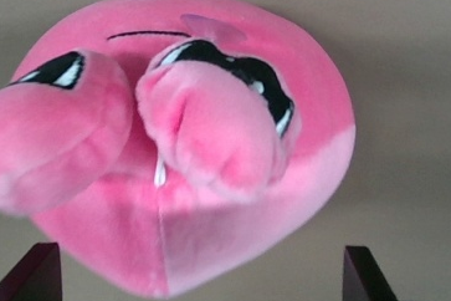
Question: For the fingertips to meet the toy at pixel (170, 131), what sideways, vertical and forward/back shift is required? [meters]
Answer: left by 0.009, up by 0.048, back by 0.016

